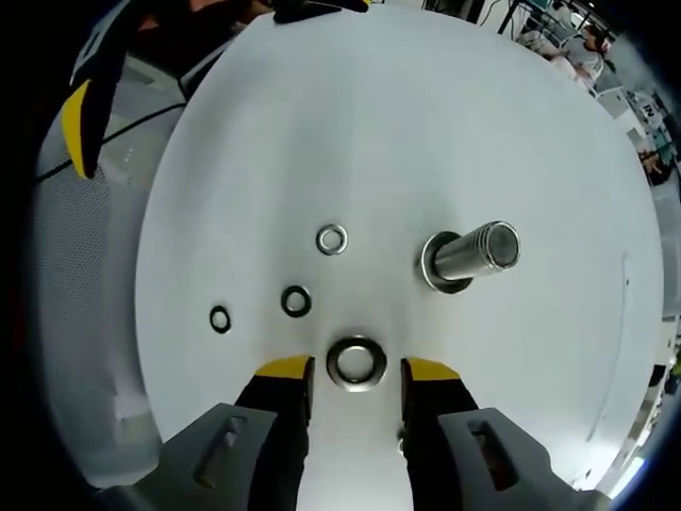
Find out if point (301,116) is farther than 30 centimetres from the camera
No.

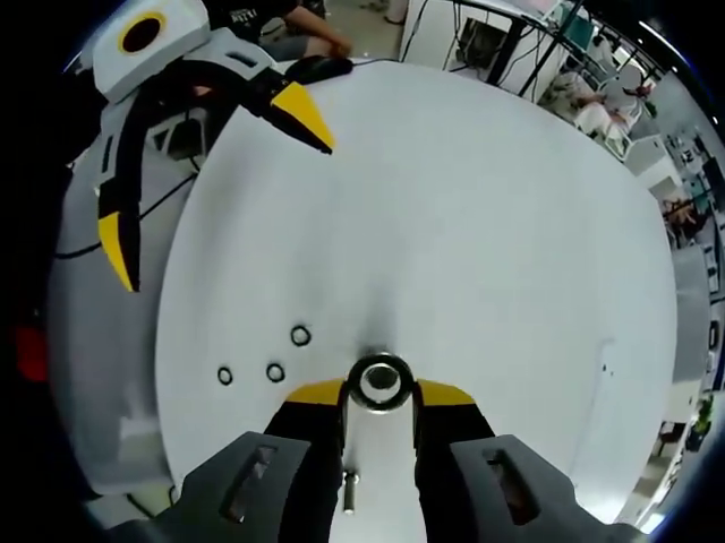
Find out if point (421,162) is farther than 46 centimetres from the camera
No.

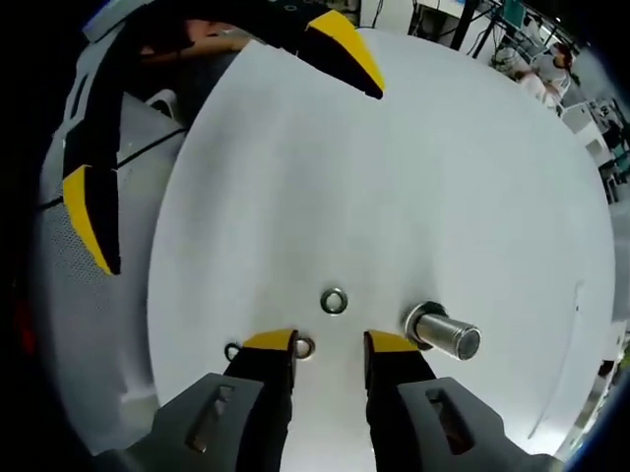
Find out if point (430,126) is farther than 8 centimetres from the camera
Yes.

